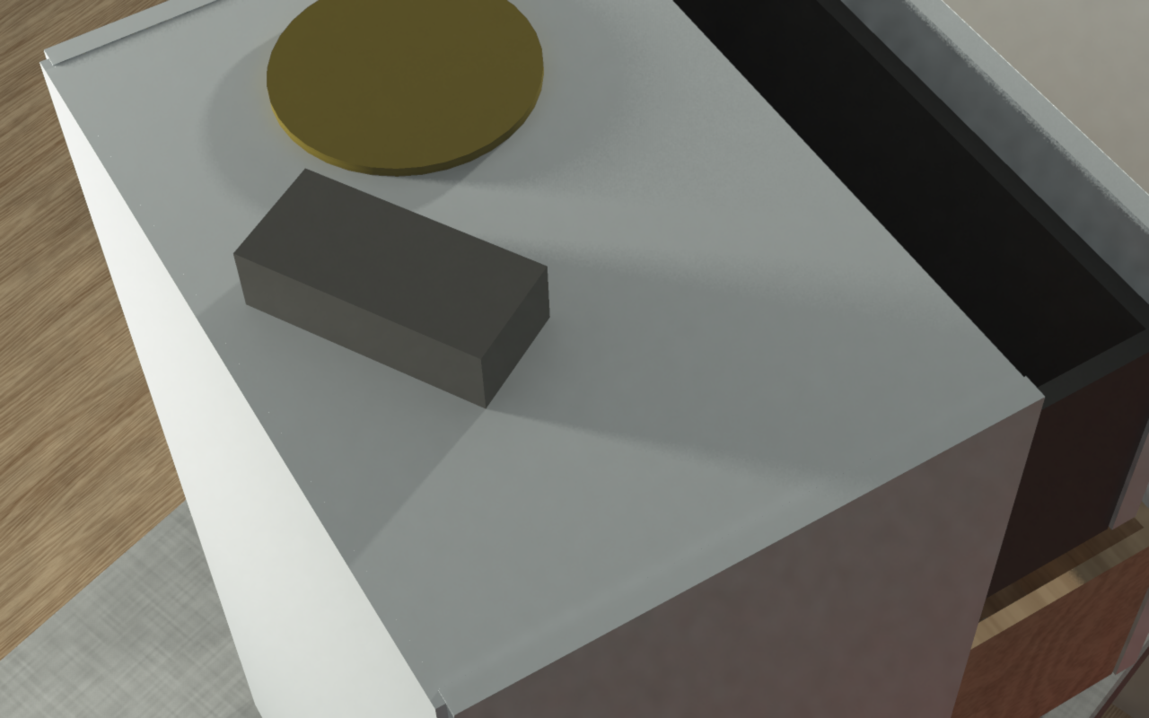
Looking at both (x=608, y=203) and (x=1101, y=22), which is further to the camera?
(x=1101, y=22)

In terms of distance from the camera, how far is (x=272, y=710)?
100.5cm

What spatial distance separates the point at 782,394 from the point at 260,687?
0.50 m

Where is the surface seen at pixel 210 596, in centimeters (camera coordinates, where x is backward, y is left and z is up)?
(-113.5, 21.6, -14.1)

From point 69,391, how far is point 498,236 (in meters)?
1.64

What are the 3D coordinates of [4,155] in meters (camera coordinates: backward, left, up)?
(-2.408, 0.719, 0.256)

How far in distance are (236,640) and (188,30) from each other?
1.368ft

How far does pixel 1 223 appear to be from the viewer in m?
2.34

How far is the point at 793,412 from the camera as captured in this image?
59.0 cm

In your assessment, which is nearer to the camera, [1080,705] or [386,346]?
[386,346]

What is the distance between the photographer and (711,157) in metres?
0.66

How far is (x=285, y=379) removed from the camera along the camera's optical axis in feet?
1.97

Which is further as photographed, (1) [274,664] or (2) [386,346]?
(1) [274,664]

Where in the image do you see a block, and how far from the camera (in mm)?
(394,286), 590 mm

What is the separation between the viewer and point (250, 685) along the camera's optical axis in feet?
3.48

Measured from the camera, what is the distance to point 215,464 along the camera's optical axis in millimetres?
747

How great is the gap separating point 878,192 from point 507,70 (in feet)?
0.61

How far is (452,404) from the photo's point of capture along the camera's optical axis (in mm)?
594
